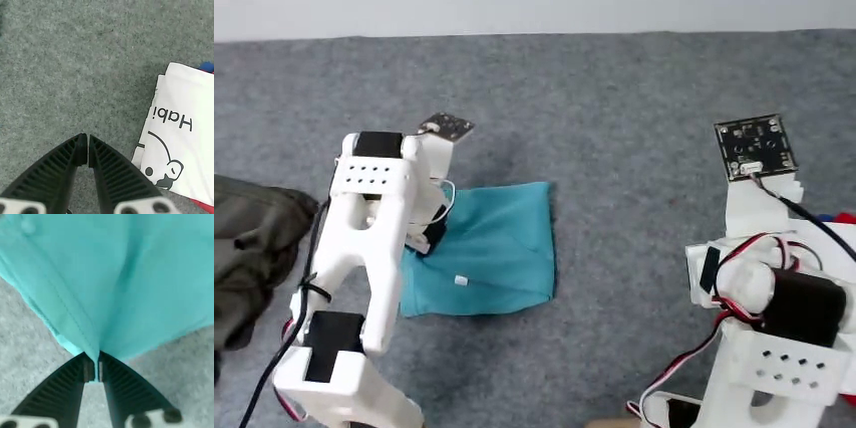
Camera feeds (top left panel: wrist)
Input: Quick one: depth of the point at (203, 10)? [cm] Answer in JSON.
Output: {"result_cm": 32.9}
Input: How far is the point at (169, 155) from the point at (137, 94)? [cm] Answer in JSON.
Output: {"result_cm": 9.4}
Input: How far does the camera sit from the point at (137, 94)? [cm] Answer in JSON.
Output: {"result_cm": 30.0}
Input: What is the distance between the camera and the point at (202, 81)? [cm] Answer in JSON.
Output: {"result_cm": 27.9}
Input: Would you say the point at (83, 115) sits under 40cm away from the camera? Answer in JSON.
Output: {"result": true}
Input: What's the range from the camera to the point at (169, 155)? [cm] Answer in JSON.
Output: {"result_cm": 27.5}
Input: how far apart the point at (202, 87) and the point at (203, 10)
[cm] Answer in JSON.
Output: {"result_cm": 13.8}
